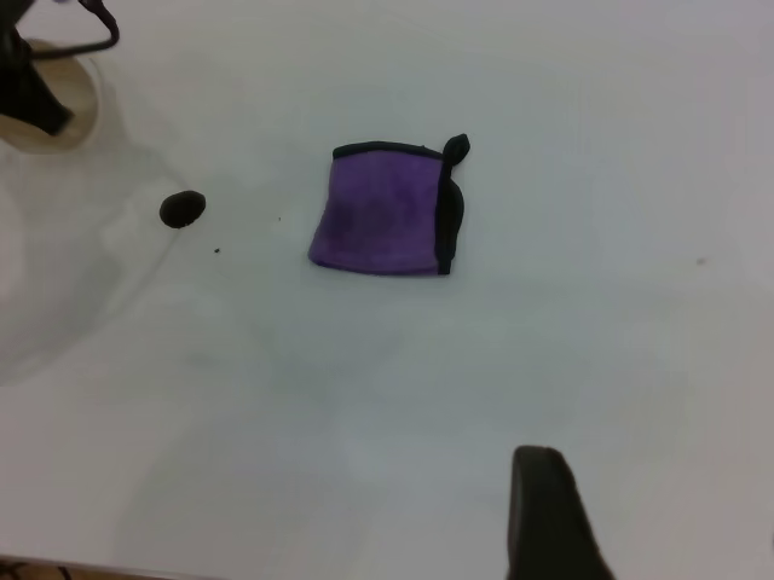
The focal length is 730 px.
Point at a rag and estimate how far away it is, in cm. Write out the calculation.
Location: (381, 212)
Edge pixels: (328, 196), (463, 208)
Span in the image = sqrt((463 - 328)^2 + (208 - 196)^2) = 136 px
True span: about 11.0 cm
Distance = focal length * true span / span in the image = 730 * 11.0 / 136 = 59.0 cm
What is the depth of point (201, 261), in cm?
58.0
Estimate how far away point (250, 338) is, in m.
0.542
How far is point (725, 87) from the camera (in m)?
0.619
